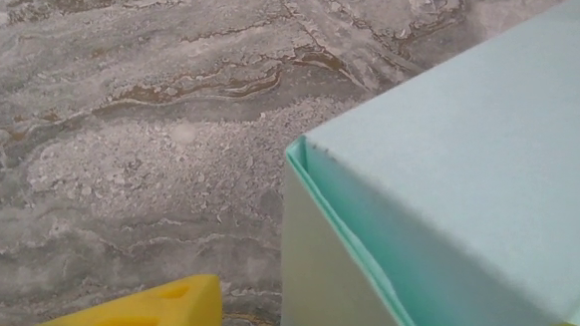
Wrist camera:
Give the fingertip-relative position of the paper box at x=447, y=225, gripper frame. (Unit: inches) A rough figure will do.
In the tool frame, the paper box is offset from the fingertips by 1 inch to the right, 2 inches up and 1 inch back.
